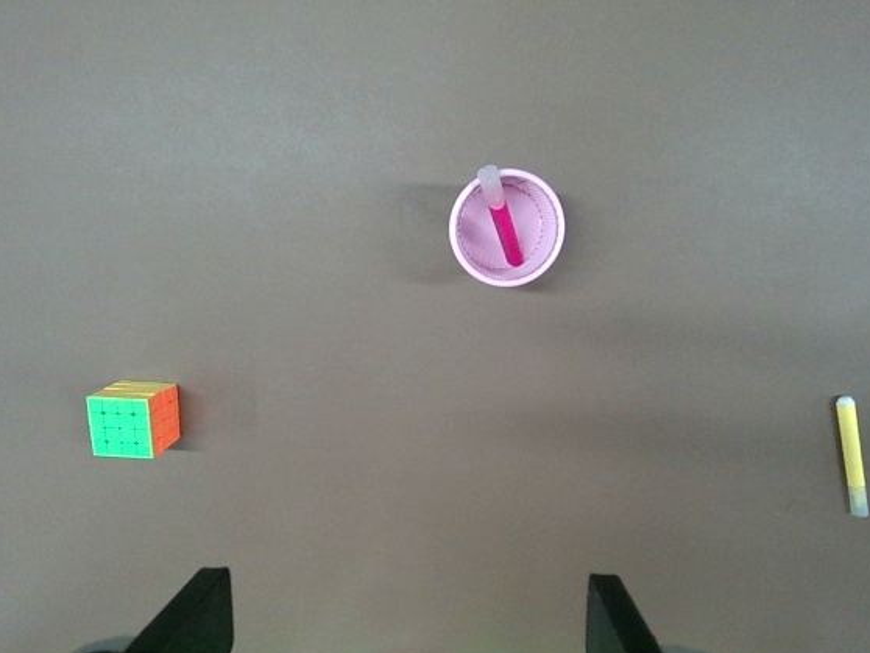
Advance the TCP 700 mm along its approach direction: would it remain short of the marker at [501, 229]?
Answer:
nope
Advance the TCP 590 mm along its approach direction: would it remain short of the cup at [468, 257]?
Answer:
nope
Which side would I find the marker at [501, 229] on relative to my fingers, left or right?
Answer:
Confirmed: right.
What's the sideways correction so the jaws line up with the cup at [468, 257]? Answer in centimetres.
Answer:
Looks like 2.8 cm right.
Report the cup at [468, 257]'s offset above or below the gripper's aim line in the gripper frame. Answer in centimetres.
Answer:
Shift 13.5 cm up.
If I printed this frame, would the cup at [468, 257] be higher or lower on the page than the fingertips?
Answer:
In the frame, the cup at [468, 257] appears higher than the fingertips.
